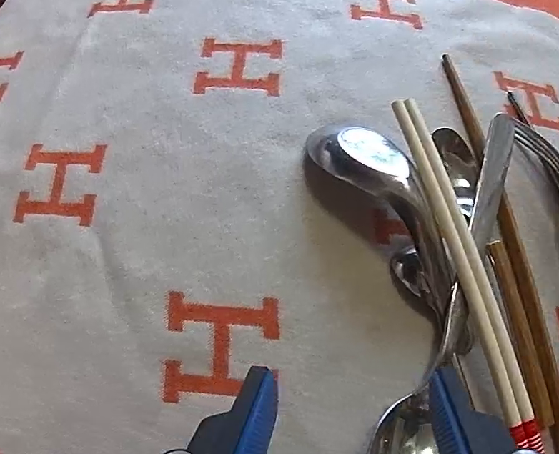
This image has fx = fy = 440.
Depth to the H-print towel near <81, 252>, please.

about 7.2 inches

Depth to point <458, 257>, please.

about 6.5 inches

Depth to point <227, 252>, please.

about 7.3 inches

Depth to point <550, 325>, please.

about 6.7 inches

